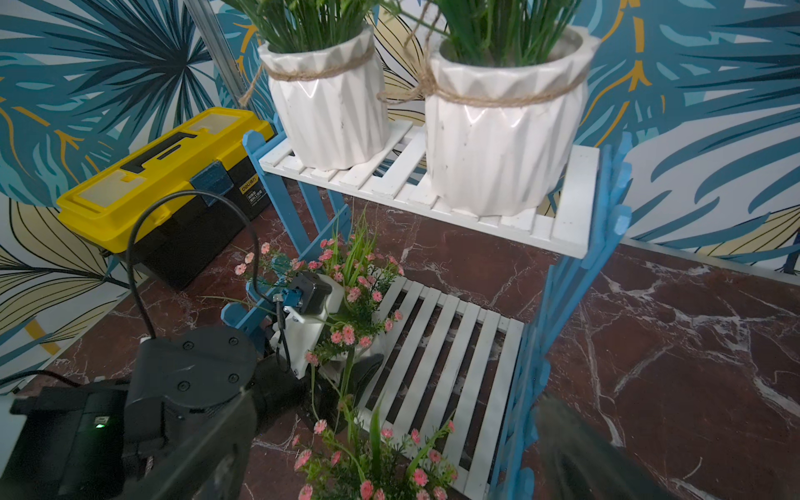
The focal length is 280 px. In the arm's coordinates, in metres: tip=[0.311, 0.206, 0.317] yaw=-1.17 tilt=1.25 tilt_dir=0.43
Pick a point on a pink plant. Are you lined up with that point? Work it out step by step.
Pink plant: at (420, 478)
Spot straight below the gripper: (416, 485)
Gap right in the picture: about 0.004 m
Gap up in the picture: about 0.004 m
Picture right, in the arm's axes = (cos(yaw), sin(yaw)) = (cos(-1.17), sin(-1.17)) = (0.390, -0.921)
Picture up, in the arm's axes = (-sin(yaw), cos(yaw)) = (0.921, 0.390)
Move = gap right * picture right + gap up * picture up = 0.004 * (0.390, -0.921) + 0.004 * (0.921, 0.390) = (0.005, -0.002) m
Target = tip + move = (0.311, 0.206) + (0.005, -0.002) = (0.316, 0.204) m
Length of the move = sqrt(0.005^2 + (-0.002)^2) = 0.005 m
Lined up (within 0.02 m)? 0.005 < 0.02, so yes
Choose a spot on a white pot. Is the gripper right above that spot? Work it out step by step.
White pot: at (334, 118)
Spot straight below the gripper: (416, 485)
Gap right in the picture: about -0.042 m
Gap up in the picture: about 0.174 m
Picture right, in the arm's axes = (cos(yaw), sin(yaw)) = (cos(-1.17), sin(-1.17)) = (0.390, -0.921)
Picture up, in the arm's axes = (-sin(yaw), cos(yaw)) = (0.921, 0.390)
Move = gap right * picture right + gap up * picture up = -0.042 * (0.390, -0.921) + 0.174 * (0.921, 0.390) = (0.144, 0.107) m
Target = tip + move = (0.311, 0.206) + (0.144, 0.107) = (0.455, 0.313) m
Length of the move = sqrt(0.144^2 + 0.107^2) = 0.179 m
Lined up (within 0.02 m)? 0.179 >= 0.02, so no
